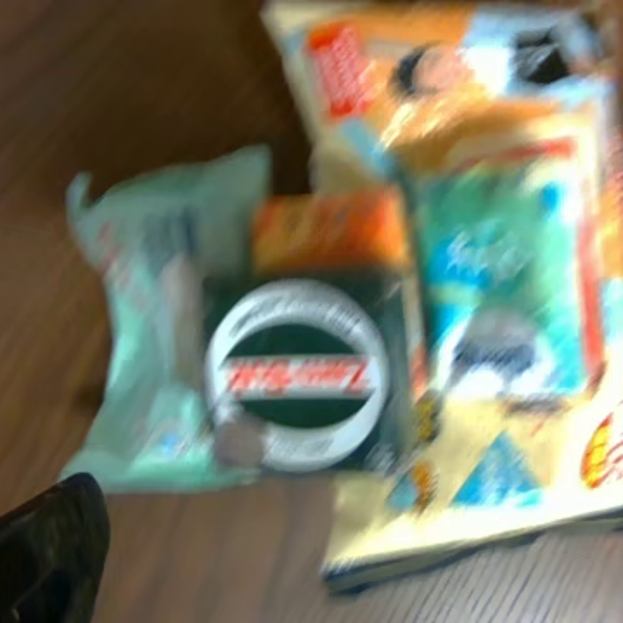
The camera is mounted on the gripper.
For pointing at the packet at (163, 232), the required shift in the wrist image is up.
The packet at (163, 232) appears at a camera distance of 18.5 centimetres.
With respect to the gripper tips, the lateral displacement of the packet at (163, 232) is 7.2 centimetres to the left.
